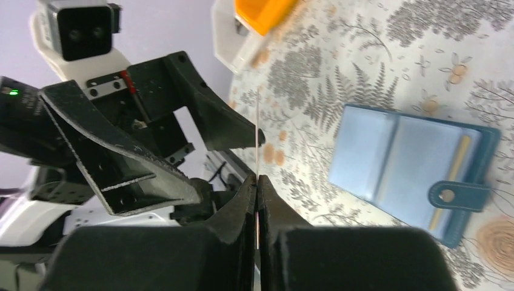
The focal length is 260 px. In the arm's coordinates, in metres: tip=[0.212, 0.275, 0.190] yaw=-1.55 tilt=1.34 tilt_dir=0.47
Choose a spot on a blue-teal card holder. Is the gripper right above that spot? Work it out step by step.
Blue-teal card holder: pixel (411, 160)
Spot straight below the gripper: (431, 185)
Offset right in the picture ≈ -0.015 m
Offset up in the picture ≈ 0.024 m
Picture right, in the arm's axes = (cos(yaw), sin(yaw)) = (cos(-1.55), sin(-1.55)) = (0.021, -1.000)
Picture up, in the arm's axes = (-sin(yaw), cos(yaw)) = (1.000, 0.021)
Move = offset right × picture right + offset up × picture up = -0.015 × (0.021, -1.000) + 0.024 × (1.000, 0.021) = (0.024, 0.016) m
Goal = tip + move = (0.212, 0.275) + (0.024, 0.016) = (0.236, 0.291) m
Distance to move = √(0.024² + 0.016²) = 0.029 m
Lined up (within 0.02 m)? 0.029 ≥ 0.02, so no
